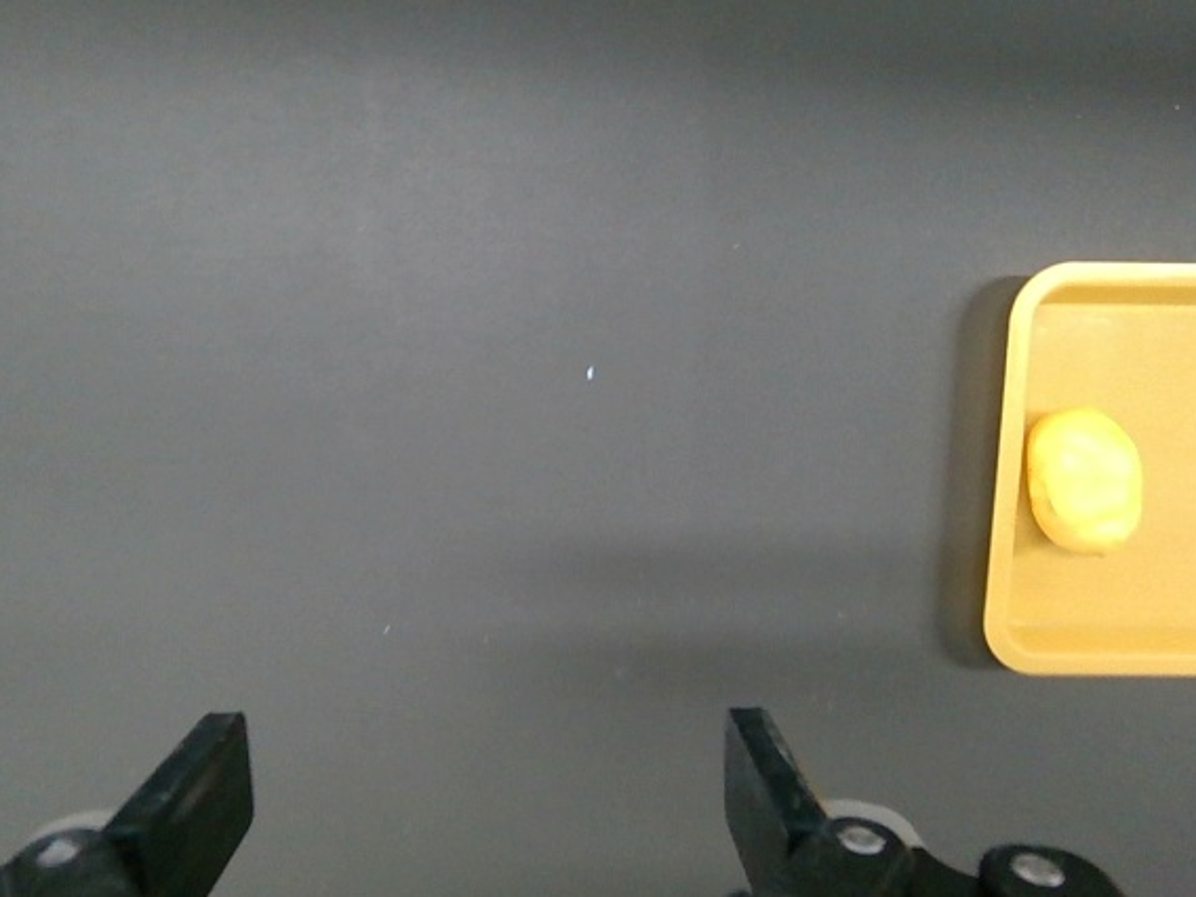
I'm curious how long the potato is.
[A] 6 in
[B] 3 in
B

